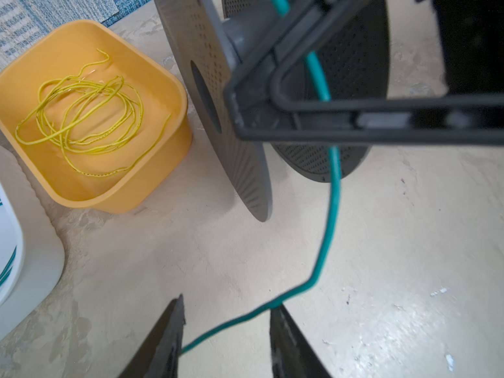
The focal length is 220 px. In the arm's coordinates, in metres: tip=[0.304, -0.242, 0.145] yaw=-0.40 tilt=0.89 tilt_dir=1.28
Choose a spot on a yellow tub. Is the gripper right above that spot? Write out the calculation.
Yellow tub: pixel (55, 58)
Going straight down, the gripper lands at: (243, 301)
Error right in the image ≈ -0.248 m
Error up in the image ≈ 0.291 m
Image right, in the arm's axes = (cos(yaw), sin(yaw)) = (cos(-0.40), sin(-0.40)) = (0.921, -0.389)
Image up, in the arm's axes = (-sin(yaw), cos(yaw)) = (0.389, 0.921)
Move = error right × image right + error up × image up = -0.248 × (0.921, -0.389) + 0.291 × (0.389, 0.921) = (-0.115, 0.364) m
New position = tip + move = (0.304, -0.242) + (-0.115, 0.364) = (0.189, 0.122) m
Distance to move = √((-0.115)² + 0.364²) = 0.382 m
Lined up (within 0.02 m)? 0.382 ≥ 0.02, so no
